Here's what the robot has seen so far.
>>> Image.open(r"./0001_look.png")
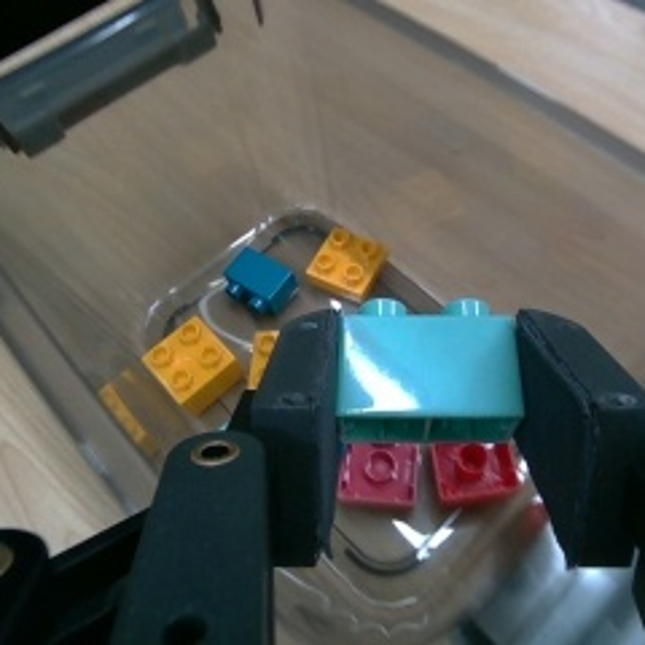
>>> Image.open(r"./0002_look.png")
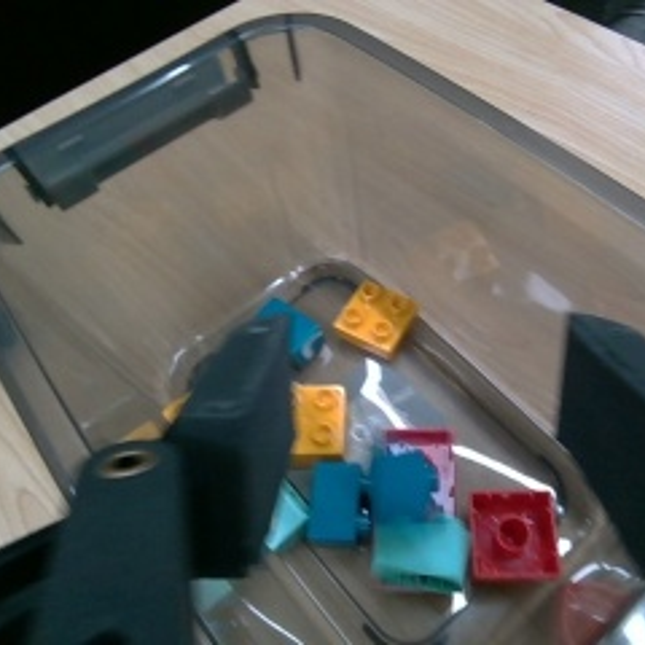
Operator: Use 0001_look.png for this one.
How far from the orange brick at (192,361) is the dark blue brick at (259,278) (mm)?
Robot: Approx. 55 millimeters
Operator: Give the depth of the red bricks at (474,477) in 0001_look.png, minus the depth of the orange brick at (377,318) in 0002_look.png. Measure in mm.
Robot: -54 millimeters
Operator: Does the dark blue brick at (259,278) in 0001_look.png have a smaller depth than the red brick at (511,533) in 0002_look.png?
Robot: Nope
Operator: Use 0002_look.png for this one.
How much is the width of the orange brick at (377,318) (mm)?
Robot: Approx. 34 millimeters
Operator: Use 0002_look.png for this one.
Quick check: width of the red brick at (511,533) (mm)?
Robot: Approx. 32 millimeters
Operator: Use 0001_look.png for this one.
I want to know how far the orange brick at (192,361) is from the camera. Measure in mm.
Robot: Approx. 261 millimeters
